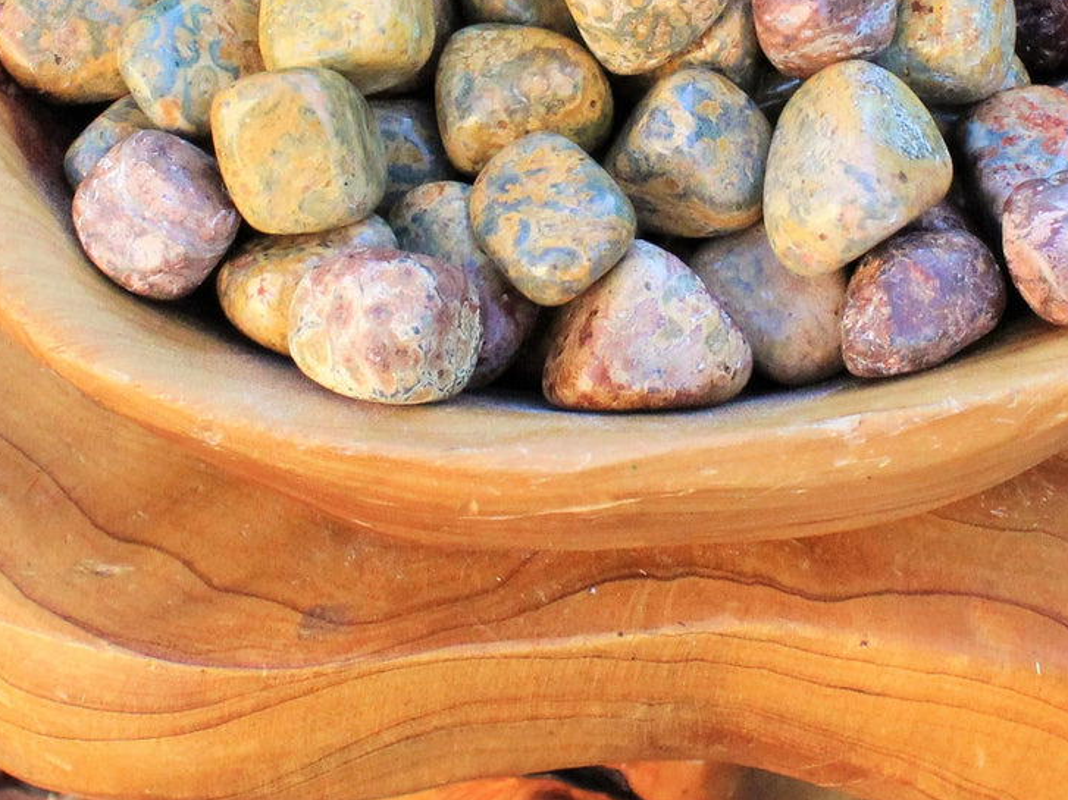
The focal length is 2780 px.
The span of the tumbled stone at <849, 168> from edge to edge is 2.3 cm.
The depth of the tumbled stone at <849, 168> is 37.8 cm.
